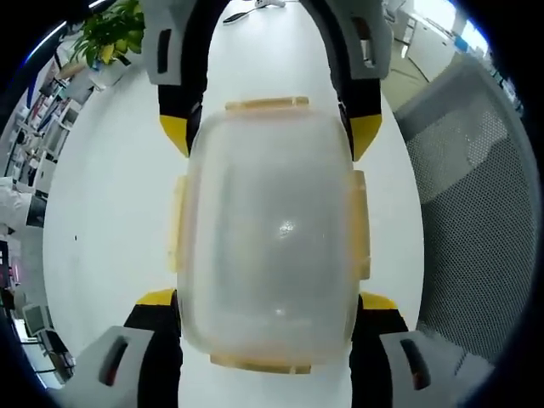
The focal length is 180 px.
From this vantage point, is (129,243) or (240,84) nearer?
(129,243)

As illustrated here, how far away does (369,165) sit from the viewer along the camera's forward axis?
0.553ft

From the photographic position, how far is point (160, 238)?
181mm

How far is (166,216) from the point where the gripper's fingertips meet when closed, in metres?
0.140

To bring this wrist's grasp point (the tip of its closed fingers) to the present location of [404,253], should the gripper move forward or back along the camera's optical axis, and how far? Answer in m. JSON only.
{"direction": "forward", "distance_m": 0.019}

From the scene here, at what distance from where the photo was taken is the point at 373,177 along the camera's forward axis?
16.5 cm

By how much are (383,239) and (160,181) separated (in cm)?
26.5

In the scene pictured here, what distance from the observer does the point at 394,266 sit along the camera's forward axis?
143mm

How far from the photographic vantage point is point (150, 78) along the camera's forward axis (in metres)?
0.062

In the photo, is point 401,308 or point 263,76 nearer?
point 401,308

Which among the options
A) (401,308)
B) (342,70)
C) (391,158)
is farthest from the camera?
(391,158)

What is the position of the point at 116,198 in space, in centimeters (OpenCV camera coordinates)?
(-24.3, -1.9, 20.8)

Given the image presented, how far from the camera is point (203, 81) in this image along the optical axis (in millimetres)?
85

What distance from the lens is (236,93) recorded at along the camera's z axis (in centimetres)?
21.5

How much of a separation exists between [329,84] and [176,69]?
0.221 metres

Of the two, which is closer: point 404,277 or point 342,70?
point 342,70

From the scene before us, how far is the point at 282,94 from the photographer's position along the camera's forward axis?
203 millimetres

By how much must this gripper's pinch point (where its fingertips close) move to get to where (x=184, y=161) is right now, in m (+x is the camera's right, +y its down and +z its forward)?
(-0.102, -0.110, 0.074)

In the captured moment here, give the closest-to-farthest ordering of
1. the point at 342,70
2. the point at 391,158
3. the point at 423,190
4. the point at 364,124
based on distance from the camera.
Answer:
the point at 342,70 → the point at 364,124 → the point at 391,158 → the point at 423,190

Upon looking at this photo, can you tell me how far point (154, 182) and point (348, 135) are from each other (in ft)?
0.737

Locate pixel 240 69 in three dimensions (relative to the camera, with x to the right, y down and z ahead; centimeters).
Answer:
(-4.7, -23.5, 23.0)

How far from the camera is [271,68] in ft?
0.726

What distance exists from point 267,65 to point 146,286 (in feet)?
1.210

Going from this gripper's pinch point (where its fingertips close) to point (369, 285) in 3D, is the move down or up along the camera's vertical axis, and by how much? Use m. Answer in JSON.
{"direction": "down", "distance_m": 0.021}

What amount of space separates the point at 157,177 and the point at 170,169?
2.2cm

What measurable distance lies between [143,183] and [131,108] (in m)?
0.239

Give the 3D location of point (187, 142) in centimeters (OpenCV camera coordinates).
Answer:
(-5.6, -4.6, 10.8)
